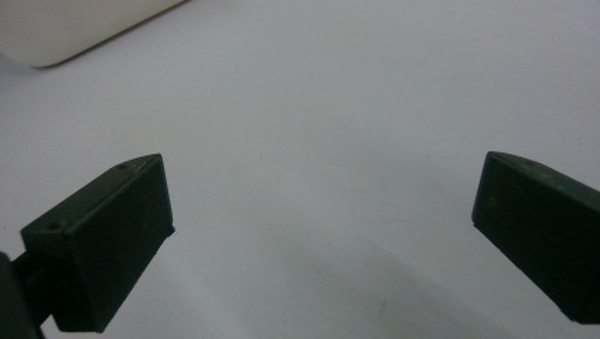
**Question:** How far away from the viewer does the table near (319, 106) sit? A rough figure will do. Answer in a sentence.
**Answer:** That's 21 cm.

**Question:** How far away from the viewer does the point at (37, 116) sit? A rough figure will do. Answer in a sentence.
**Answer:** That's 25 cm.

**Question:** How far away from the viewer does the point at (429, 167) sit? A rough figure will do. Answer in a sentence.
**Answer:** That's 16 cm.

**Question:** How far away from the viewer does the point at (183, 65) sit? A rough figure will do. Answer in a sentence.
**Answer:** That's 27 cm.

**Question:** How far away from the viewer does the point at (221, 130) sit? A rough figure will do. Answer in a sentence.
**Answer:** That's 20 cm.

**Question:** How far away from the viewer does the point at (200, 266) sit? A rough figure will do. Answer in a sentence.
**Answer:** That's 14 cm.

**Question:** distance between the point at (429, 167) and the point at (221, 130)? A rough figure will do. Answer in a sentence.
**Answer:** The distance is about 13 cm.

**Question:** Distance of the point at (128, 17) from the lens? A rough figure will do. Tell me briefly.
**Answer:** Estimated at 32 cm.

